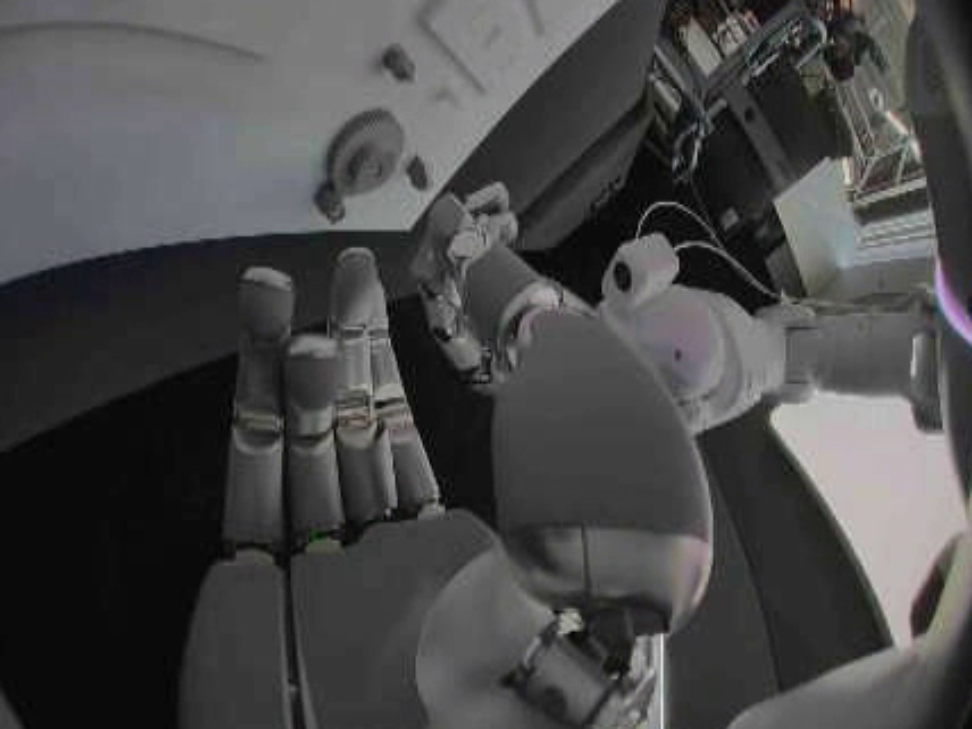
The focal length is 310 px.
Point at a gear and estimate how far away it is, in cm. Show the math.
Pixel: (364, 148)
Edges: (330, 179), (401, 126)
Size in pixels = √((401 - 330)² + (179 - 126)²) = 89 px
True size ≈ 5.8 cm
Distance = focal length · true size / size in pixels = 310 · 5.8 / 89 = 20.2 cm
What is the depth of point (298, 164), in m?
0.17
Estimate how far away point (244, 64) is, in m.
0.10
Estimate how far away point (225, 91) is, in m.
0.10
